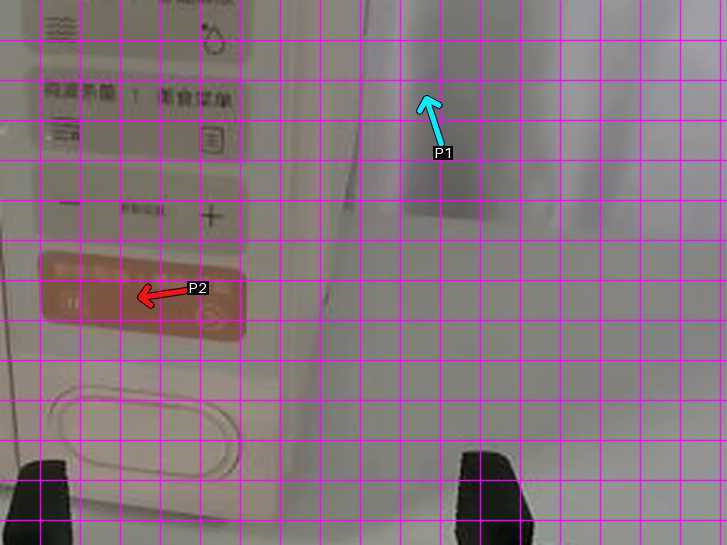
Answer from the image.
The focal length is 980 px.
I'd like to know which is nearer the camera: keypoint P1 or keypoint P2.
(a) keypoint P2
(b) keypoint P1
(a) keypoint P2
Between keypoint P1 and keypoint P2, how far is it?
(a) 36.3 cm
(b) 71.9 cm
(a) 36.3 cm
